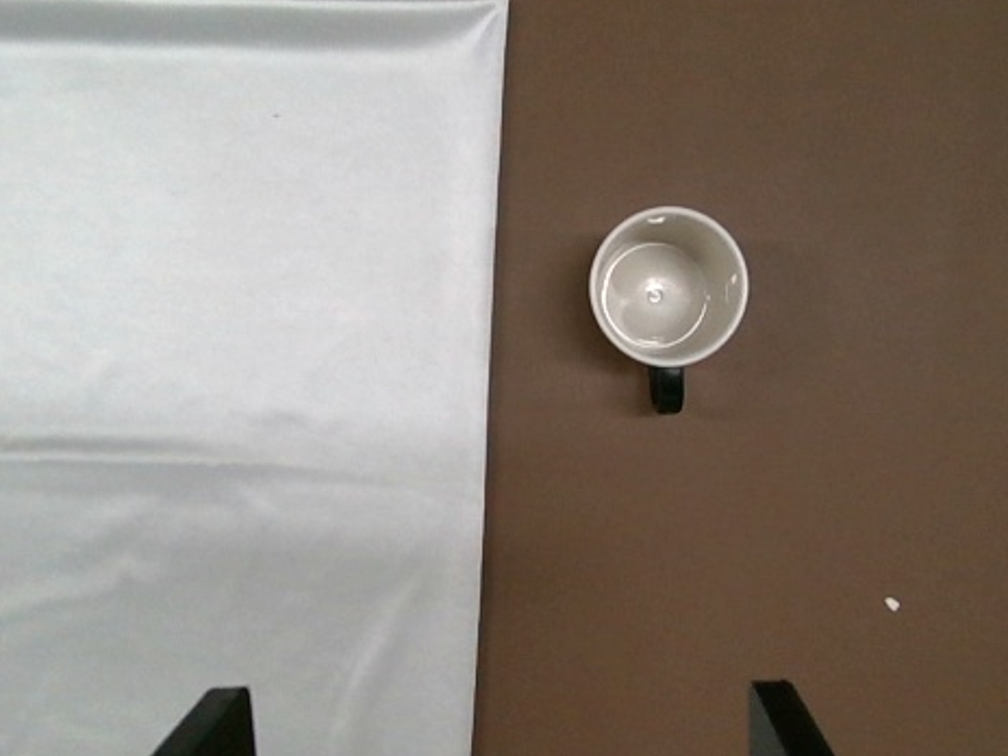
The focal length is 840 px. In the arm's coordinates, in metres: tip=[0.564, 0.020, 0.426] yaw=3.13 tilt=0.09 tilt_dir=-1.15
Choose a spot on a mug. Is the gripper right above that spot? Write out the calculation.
Mug: at (670, 287)
Going straight down, the gripper lands at: (561, 452)
Offset right in the picture ≈ 0.077 m
Offset up in the picture ≈ 0.114 m
Picture right, in the arm's axes = (cos(yaw), sin(yaw)) = (cos(3.13), sin(3.13)) = (-1.000, 0.012)
Picture up, in the arm's axes = (-sin(yaw), cos(yaw)) = (-0.012, -1.000)
Move = offset right × picture right + offset up × picture up = 0.077 × (-1.000, 0.012) + 0.114 × (-0.012, -1.000) = (-0.078, -0.113) m
Target = tip + move = (0.564, 0.020) + (-0.078, -0.113) = (0.486, -0.093) m
Distance to move = √((-0.078)² + (-0.113)²) = 0.137 m
Lined up (within 0.02 m)? 0.137 ≥ 0.02, so no
